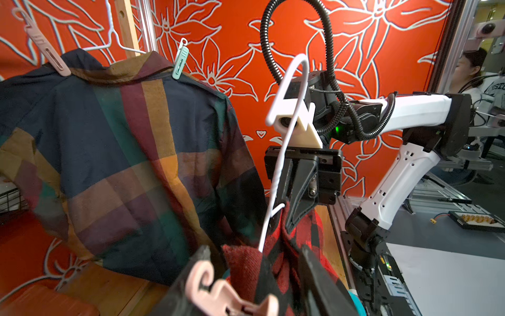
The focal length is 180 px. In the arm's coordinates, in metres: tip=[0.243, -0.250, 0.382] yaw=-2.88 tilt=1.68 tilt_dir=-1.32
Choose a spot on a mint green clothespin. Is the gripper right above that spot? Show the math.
Mint green clothespin: pixel (183, 50)
Spot straight below the gripper: (258, 286)
Offset right in the image ≈ -0.126 m
Offset up in the image ≈ 0.302 m
Image right, in the arm's axes = (cos(yaw), sin(yaw)) = (cos(-2.88), sin(-2.88)) = (-0.966, -0.259)
Image up, in the arm's axes = (-sin(yaw), cos(yaw)) = (0.259, -0.966)
Move = offset right × image right + offset up × image up = -0.126 × (-0.966, -0.259) + 0.302 × (0.259, -0.966) = (0.200, -0.259) m
Goal = tip + move = (0.243, -0.250) + (0.200, -0.259) = (0.443, -0.509) m
Distance to move = √(0.200² + (-0.259)²) = 0.327 m
Lined up (within 0.02 m)? 0.327 ≥ 0.02, so no
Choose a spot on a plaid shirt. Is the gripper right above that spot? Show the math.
Plaid shirt: pixel (127, 160)
Spot straight below the gripper: (258, 286)
Offset right in the image ≈ -0.235 m
Offset up in the image ≈ 0.224 m
Image right, in the arm's axes = (cos(yaw), sin(yaw)) = (cos(-2.88), sin(-2.88)) = (-0.966, -0.259)
Image up, in the arm's axes = (-sin(yaw), cos(yaw)) = (0.259, -0.966)
Move = offset right × image right + offset up × image up = -0.235 × (-0.966, -0.259) + 0.224 × (0.259, -0.966) = (0.285, -0.156) m
Goal = tip + move = (0.243, -0.250) + (0.285, -0.156) = (0.528, -0.406) m
Distance to move = √(0.285² + (-0.156)²) = 0.325 m
Lined up (within 0.02 m)? 0.325 ≥ 0.02, so no
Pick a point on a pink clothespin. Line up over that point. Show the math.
Pink clothespin: pixel (46, 48)
Spot straight below the gripper: (258, 286)
Offset right in the image ≈ -0.270 m
Offset up in the image ≈ 0.194 m
Image right, in the arm's axes = (cos(yaw), sin(yaw)) = (cos(-2.88), sin(-2.88)) = (-0.966, -0.259)
Image up, in the arm's axes = (-sin(yaw), cos(yaw)) = (0.259, -0.966)
Move = offset right × image right + offset up × image up = -0.270 × (-0.966, -0.259) + 0.194 × (0.259, -0.966) = (0.311, -0.117) m
Goal = tip + move = (0.243, -0.250) + (0.311, -0.117) = (0.554, -0.367) m
Distance to move = √(0.311² + (-0.117)²) = 0.332 m
Lined up before moving (within 0.02 m)? 0.332 ≥ 0.02, so no
